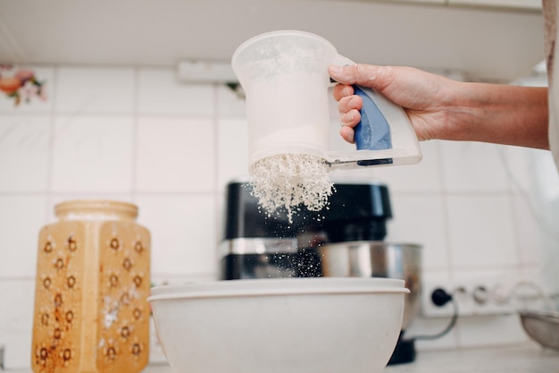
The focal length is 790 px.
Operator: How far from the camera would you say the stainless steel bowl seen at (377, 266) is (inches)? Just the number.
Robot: 61.1
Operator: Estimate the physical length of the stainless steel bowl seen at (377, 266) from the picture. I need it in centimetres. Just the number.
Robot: 21.0
